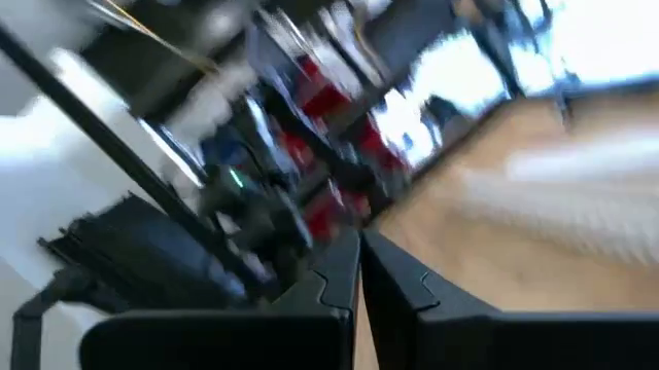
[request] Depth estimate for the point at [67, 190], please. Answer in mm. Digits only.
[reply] 1097
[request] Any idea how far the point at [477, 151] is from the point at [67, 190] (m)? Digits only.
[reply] 1.241
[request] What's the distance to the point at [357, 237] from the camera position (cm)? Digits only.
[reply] 9.6
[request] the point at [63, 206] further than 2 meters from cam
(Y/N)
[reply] N
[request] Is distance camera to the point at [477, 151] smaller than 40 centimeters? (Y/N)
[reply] N
